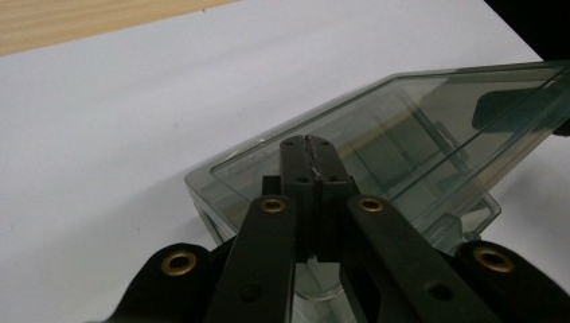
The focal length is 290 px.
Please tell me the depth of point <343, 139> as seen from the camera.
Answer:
About 9.7 inches.
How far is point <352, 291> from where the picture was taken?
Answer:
Estimated at 3.0 inches.
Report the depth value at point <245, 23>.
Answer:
11.7 inches.
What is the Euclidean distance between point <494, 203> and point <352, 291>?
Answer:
About 8.4 inches, straight-line.
